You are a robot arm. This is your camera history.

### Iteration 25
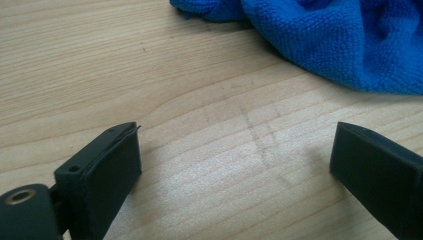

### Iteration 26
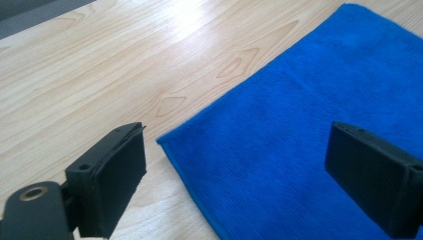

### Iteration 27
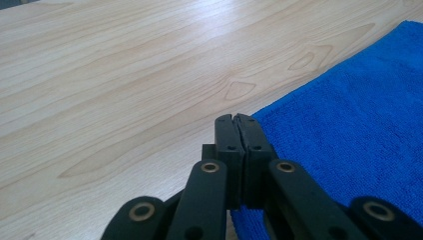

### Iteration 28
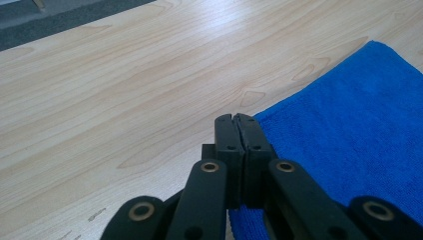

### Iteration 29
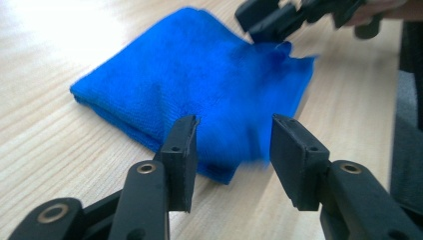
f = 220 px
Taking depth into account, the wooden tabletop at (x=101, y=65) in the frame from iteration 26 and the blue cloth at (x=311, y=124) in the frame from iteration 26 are 21 cm apart.
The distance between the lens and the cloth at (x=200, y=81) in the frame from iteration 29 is 18 cm.
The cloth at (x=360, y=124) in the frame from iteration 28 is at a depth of 21 cm.
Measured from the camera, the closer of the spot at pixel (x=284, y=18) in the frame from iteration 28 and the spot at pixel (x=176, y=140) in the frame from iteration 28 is the spot at pixel (x=176, y=140) in the frame from iteration 28.
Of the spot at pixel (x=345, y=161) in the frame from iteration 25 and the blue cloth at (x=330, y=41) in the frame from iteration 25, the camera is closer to the spot at pixel (x=345, y=161) in the frame from iteration 25.
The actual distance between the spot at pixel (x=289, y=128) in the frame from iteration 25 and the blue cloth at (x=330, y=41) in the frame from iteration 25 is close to 5 cm.
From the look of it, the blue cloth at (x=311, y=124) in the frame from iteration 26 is 19 cm from the camera.
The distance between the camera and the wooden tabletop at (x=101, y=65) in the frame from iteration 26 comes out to 22 cm.
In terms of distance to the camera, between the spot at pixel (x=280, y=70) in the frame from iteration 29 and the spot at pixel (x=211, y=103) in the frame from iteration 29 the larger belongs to the spot at pixel (x=280, y=70) in the frame from iteration 29.
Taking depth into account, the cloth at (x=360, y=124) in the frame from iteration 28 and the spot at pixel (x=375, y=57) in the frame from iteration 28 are 10 cm apart.
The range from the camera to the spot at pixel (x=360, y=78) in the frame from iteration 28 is 23 cm.
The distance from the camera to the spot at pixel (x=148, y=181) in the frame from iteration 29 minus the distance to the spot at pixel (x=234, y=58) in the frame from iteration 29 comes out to -14 cm.
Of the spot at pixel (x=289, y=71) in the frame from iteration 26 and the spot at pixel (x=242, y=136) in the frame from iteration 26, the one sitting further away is the spot at pixel (x=289, y=71) in the frame from iteration 26.
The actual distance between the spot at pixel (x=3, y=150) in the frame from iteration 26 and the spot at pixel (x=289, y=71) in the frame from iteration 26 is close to 26 cm.
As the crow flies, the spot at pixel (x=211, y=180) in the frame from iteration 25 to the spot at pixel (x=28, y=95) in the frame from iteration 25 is 11 cm.
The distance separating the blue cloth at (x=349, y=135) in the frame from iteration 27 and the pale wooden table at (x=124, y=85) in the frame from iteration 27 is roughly 18 cm.
